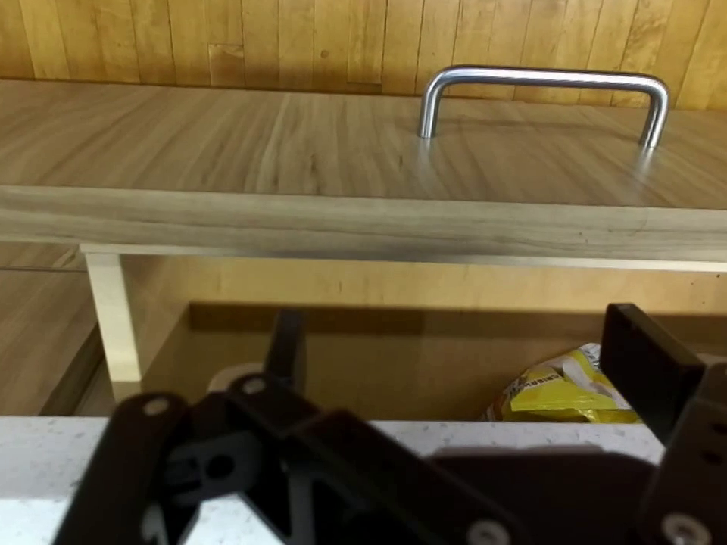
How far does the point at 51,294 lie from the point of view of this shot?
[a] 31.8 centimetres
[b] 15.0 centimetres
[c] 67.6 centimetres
a
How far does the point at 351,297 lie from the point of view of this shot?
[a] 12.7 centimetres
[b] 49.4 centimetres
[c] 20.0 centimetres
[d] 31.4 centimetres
d
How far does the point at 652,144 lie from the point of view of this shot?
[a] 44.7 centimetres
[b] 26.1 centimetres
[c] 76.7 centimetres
b
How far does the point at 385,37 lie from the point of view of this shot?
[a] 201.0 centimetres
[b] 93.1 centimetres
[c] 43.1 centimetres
b
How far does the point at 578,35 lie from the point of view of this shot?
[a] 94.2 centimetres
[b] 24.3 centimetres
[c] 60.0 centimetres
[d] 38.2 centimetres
a
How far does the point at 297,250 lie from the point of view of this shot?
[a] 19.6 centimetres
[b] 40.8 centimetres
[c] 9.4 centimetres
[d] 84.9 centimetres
a
